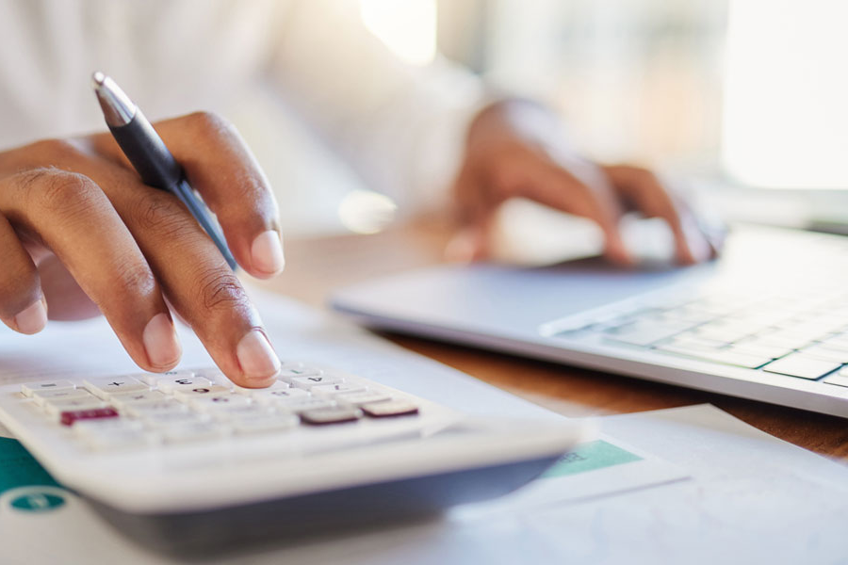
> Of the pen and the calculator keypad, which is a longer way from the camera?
Farther: the pen
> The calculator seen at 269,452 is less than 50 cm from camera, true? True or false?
True.
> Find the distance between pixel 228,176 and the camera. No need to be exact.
43 cm or so.
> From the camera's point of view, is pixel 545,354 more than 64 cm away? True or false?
False.
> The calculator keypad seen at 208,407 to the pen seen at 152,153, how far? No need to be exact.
About 13 cm apart.
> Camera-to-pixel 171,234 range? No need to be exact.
It's 40 cm away.
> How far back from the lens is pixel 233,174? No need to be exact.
The camera is 43 cm from pixel 233,174.
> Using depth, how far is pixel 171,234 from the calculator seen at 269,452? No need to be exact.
About 13 cm.
